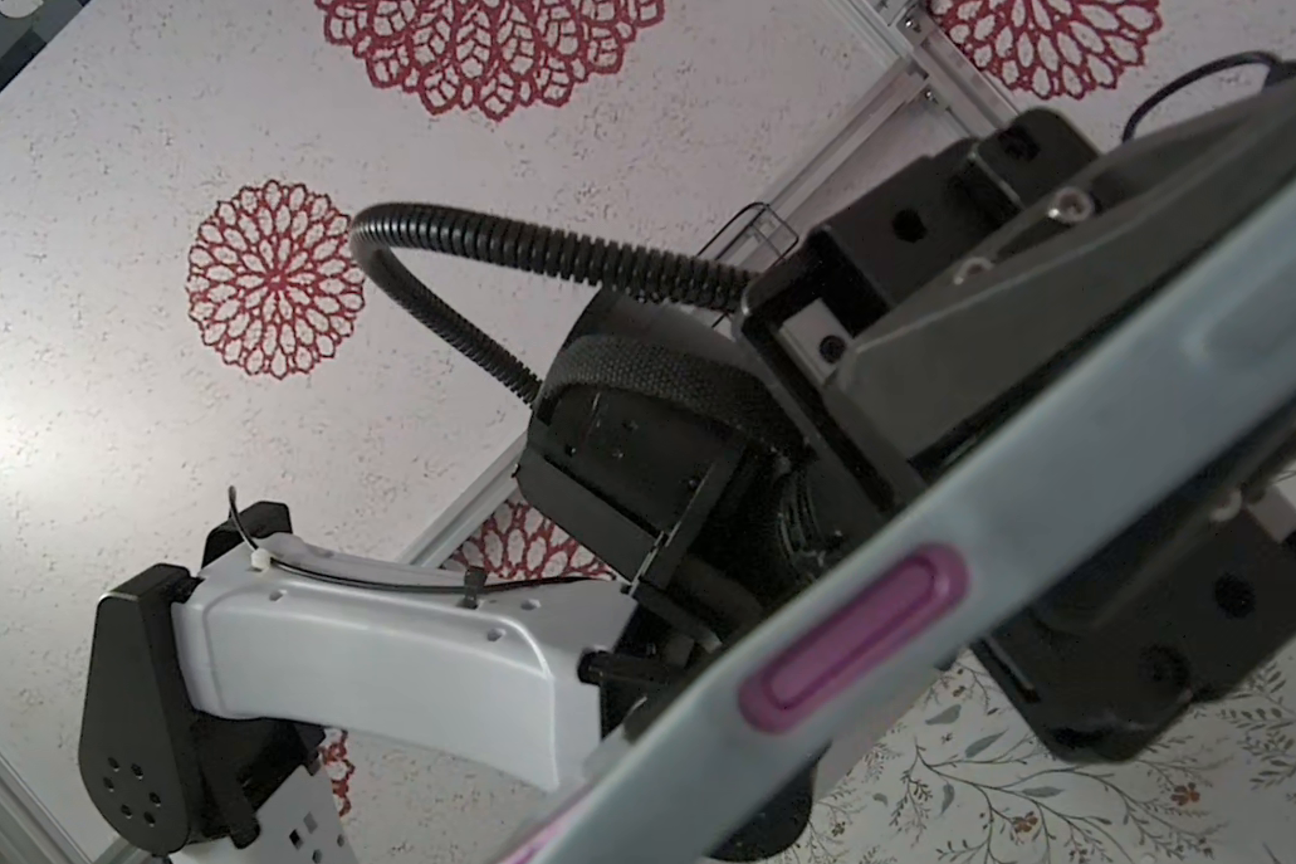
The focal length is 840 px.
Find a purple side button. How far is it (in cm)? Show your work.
Position in the image: (923, 587)
Edges: (747, 721), (961, 557)
Apparent size = √((961 - 747)² + (721 - 557)²) = 270 px
True size ≈ 2.4 cm
Depth = focal length · true size / apparent size = 840 · 2.4 / 270 = 7.5 cm
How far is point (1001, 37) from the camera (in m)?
0.701
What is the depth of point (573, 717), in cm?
26.2
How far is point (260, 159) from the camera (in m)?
0.784
